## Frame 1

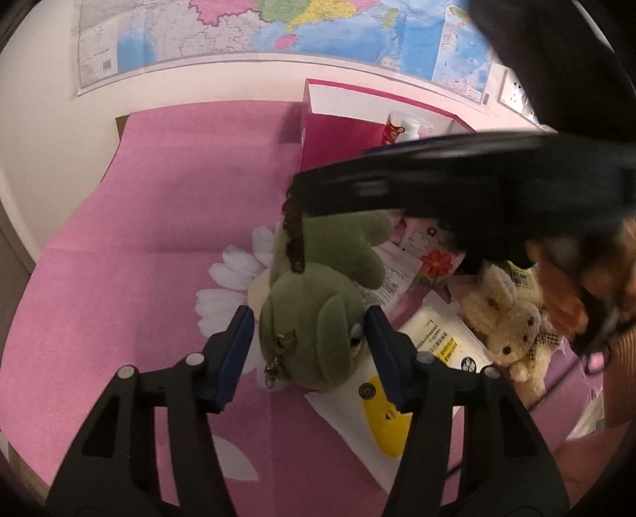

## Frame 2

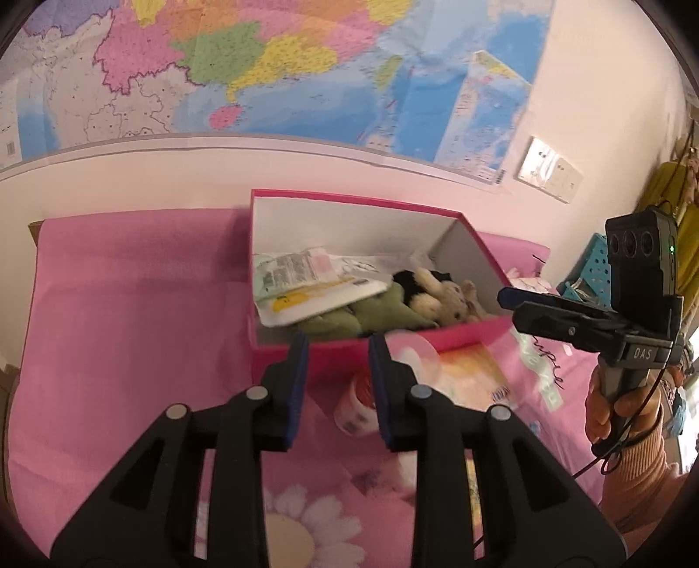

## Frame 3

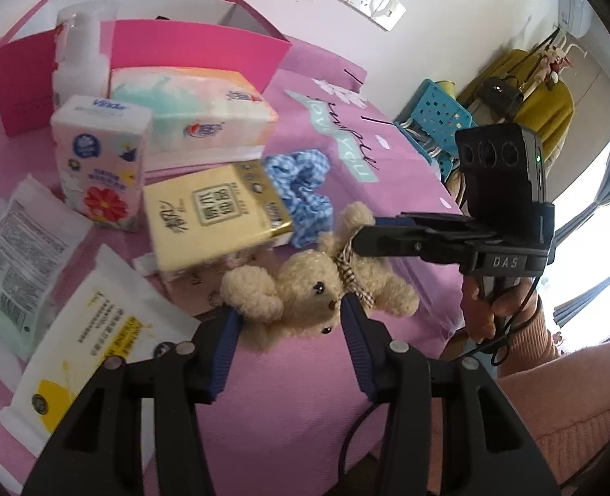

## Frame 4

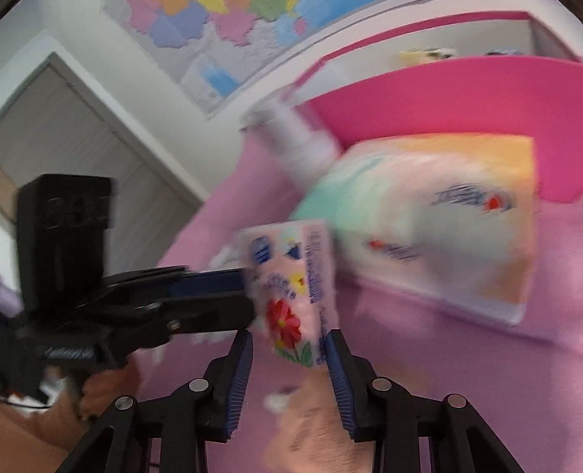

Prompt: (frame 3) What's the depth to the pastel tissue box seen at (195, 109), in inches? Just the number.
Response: 5.2

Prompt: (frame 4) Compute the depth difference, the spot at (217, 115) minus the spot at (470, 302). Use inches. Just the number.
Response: 23.7

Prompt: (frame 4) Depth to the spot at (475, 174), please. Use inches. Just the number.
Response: 3.3

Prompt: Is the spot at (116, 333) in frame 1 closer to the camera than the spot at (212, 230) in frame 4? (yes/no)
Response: yes

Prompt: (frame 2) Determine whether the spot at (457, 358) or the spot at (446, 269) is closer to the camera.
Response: spot at (457, 358)

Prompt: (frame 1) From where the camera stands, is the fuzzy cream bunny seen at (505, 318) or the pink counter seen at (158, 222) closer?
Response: fuzzy cream bunny

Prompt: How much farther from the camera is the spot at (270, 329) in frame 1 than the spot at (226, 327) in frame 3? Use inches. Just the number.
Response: 0.9

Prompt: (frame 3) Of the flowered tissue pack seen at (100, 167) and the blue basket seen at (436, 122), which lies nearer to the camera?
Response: flowered tissue pack

